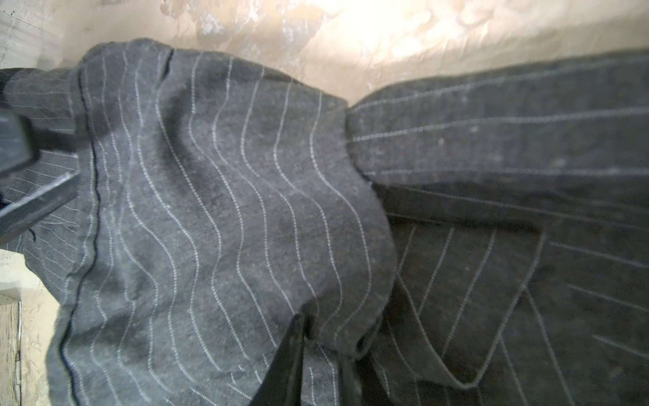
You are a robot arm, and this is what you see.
* **range to the cloth seen at x=228, y=210 from gripper tips (inches):** 2.4
